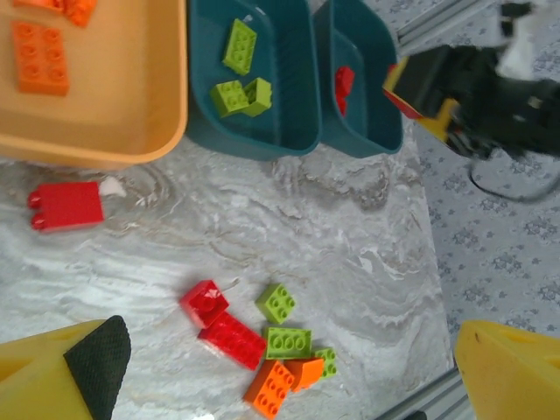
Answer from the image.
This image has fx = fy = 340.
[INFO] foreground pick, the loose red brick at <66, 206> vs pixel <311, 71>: the loose red brick at <66, 206>
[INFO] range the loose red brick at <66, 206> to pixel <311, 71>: 31.2 cm
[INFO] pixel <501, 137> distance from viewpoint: 29.0 cm
